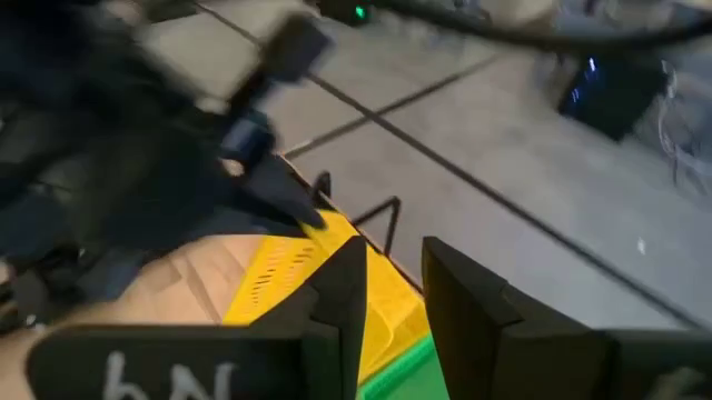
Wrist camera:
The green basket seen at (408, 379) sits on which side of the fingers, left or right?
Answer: Right for the green basket seen at (408, 379).
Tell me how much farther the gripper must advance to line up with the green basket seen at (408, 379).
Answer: About 21.8 centimetres.
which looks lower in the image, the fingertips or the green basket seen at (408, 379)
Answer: In the image, the green basket seen at (408, 379) appears lower than the fingertips.
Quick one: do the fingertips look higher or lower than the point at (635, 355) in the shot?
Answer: In the shot, the fingertips appear higher than the point at (635, 355).
